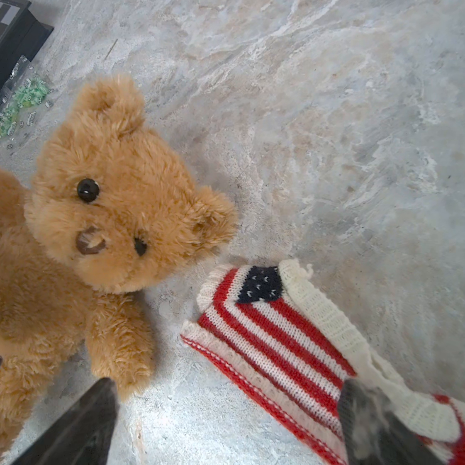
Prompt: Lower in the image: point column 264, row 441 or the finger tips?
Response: point column 264, row 441

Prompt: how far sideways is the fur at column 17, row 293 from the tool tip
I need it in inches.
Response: left 5.4 in

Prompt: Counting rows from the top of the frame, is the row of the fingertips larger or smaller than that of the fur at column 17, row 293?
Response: larger

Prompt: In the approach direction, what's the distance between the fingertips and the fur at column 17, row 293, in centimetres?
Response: 9.2 cm

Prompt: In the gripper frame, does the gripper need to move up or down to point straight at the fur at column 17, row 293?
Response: down

